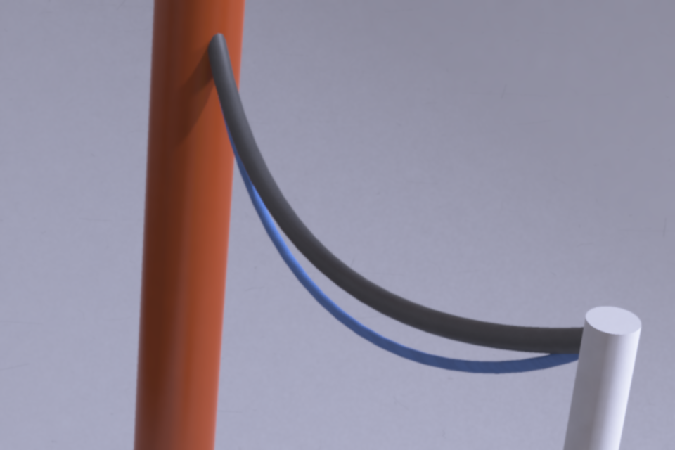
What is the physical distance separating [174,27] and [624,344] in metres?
0.214

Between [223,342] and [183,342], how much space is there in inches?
9.89

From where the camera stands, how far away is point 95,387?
2.766ft

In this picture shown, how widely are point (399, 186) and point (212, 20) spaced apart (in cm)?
47.2

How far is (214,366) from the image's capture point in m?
0.648

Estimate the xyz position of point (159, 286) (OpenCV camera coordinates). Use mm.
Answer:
(-58, 20, 628)

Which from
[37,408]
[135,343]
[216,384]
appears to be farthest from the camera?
[135,343]

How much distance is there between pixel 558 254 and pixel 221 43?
440 millimetres

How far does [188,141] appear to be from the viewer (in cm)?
60.2

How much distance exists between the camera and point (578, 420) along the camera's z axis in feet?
1.439

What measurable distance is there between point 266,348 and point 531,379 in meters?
0.123

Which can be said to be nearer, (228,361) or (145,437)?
(145,437)

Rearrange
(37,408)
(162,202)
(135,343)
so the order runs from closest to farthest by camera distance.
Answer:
(162,202)
(37,408)
(135,343)

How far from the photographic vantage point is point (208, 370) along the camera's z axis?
646 mm

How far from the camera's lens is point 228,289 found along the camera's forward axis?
0.931 metres

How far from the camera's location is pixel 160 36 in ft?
1.940

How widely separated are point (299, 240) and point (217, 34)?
0.075 metres

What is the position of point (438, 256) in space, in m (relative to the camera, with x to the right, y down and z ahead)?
(0.052, 0.016, 0.980)

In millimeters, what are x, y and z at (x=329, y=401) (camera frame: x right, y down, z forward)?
(-4, 78, 849)

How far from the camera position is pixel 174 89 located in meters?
0.595

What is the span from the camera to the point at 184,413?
649 millimetres

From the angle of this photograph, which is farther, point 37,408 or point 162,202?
point 37,408

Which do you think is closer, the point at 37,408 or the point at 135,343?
the point at 37,408
